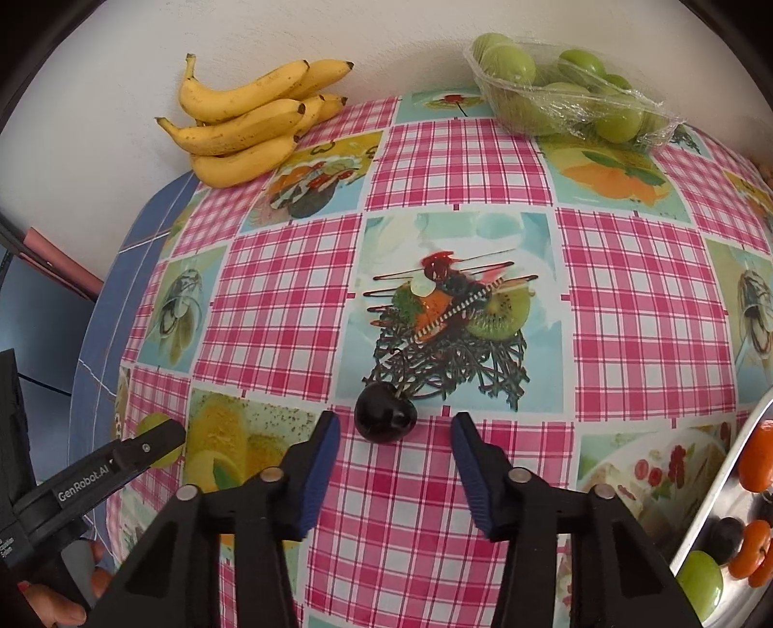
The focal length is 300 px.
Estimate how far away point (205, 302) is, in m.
0.212
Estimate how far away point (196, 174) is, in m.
0.265
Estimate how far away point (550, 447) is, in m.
0.114
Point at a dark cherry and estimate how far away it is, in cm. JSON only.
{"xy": [385, 415], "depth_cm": 12.2}
